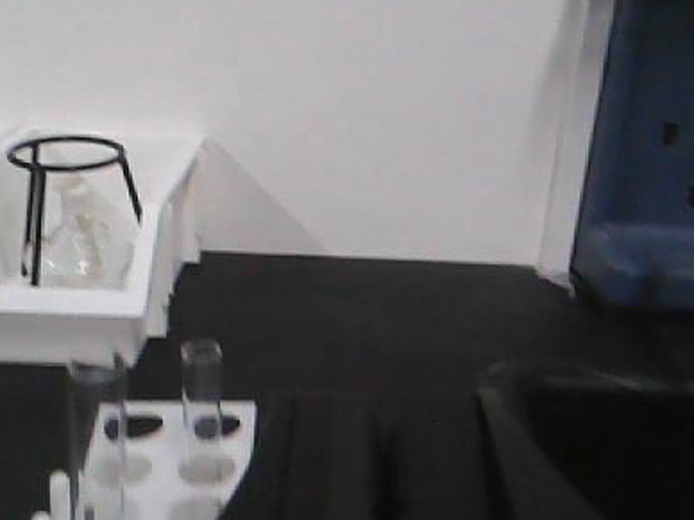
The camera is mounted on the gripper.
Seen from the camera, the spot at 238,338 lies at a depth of 67.5 cm.
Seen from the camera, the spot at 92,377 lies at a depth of 30.9 cm.
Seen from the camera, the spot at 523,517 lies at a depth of 8.3 cm.
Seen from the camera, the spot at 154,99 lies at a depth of 77.2 cm.
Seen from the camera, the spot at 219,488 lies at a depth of 36.7 cm.
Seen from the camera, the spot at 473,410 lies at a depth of 11.0 cm.
